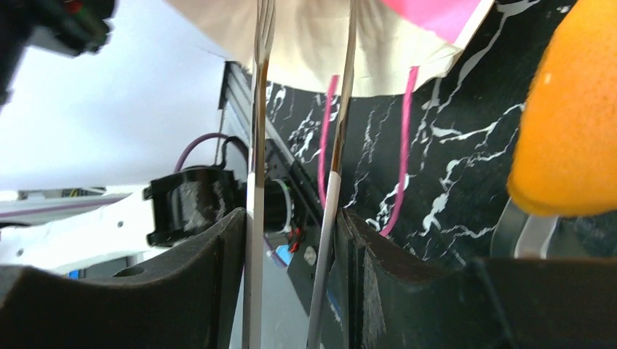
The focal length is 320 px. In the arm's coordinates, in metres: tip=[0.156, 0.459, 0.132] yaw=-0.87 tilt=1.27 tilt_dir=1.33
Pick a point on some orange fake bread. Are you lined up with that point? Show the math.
Orange fake bread: at (562, 181)
Going straight down, the gripper lands at: (442, 204)
Gap right in the picture: about 0.086 m
Gap up in the picture: about 0.015 m
Picture right, in the arm's axes = (cos(yaw), sin(yaw)) = (cos(-0.87), sin(-0.87)) = (0.645, -0.764)
Picture up, in the arm's axes = (-sin(yaw), cos(yaw)) = (0.764, 0.645)
Move = gap right * picture right + gap up * picture up = 0.086 * (0.645, -0.764) + 0.015 * (0.764, 0.645) = (0.067, -0.056) m
Target = tip + move = (0.156, 0.459) + (0.067, -0.056) = (0.223, 0.403) m
Distance to move = sqrt(0.067^2 + (-0.056)^2) = 0.087 m
Lined up (within 0.02 m)? 0.087 >= 0.02, so no
